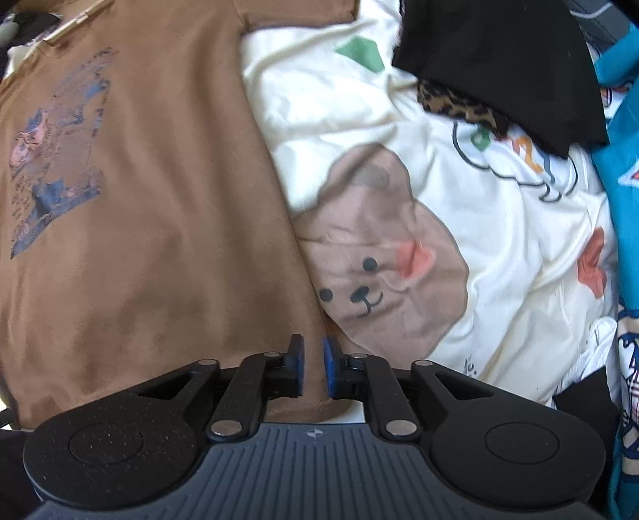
Compared with the surface at 443,405, is the surface at 246,72 closer to the camera? Write 1 for yes and 0 for no.
=> 0
Please report the distance between the lens and the surface at 234,123. Measure in millimeters. Tell me briefly.
=> The surface at 234,123 sits about 227 mm away.
Give the depth of the surface at 208,187 relative to the camera. Measure in millimeters. Tell me briefly.
=> I'd say 220 mm.
